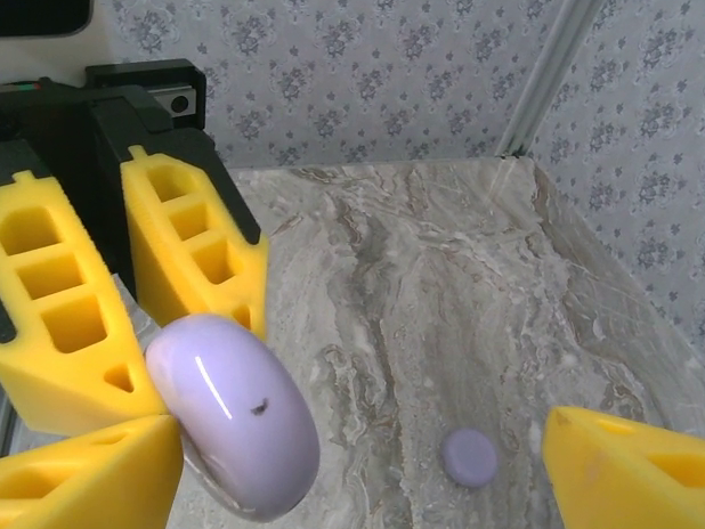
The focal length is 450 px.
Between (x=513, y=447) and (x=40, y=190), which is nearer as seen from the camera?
(x=40, y=190)

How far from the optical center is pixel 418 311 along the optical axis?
50.9 cm

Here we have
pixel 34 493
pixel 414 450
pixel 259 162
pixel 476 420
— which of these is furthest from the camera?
pixel 259 162

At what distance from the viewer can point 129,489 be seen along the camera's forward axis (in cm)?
7.6

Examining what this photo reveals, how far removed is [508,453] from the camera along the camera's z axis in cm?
41.5

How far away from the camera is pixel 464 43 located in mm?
636

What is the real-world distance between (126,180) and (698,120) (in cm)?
63.0

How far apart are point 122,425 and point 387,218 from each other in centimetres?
53.5

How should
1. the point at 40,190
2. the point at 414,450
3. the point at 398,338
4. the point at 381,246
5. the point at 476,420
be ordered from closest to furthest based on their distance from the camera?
the point at 40,190
the point at 414,450
the point at 476,420
the point at 398,338
the point at 381,246

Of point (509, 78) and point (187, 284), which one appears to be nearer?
point (187, 284)

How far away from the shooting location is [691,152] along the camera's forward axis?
1.712 ft

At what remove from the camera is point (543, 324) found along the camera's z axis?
523 millimetres

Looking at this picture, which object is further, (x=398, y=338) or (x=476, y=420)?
(x=398, y=338)

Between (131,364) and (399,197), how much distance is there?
22.45 inches

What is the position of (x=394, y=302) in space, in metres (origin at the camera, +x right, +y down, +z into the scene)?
(0.048, 0.044, 0.512)

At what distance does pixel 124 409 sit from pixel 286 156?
25.46 inches

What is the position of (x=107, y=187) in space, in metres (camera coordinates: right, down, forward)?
(-0.066, -0.021, 0.121)

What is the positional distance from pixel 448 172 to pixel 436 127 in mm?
94

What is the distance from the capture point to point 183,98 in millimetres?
146

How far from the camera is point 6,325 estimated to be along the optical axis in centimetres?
8.2

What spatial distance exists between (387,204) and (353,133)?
0.153m

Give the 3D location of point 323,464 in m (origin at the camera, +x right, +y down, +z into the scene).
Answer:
(-0.025, 0.174, 0.386)

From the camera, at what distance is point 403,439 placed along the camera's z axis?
0.410 m
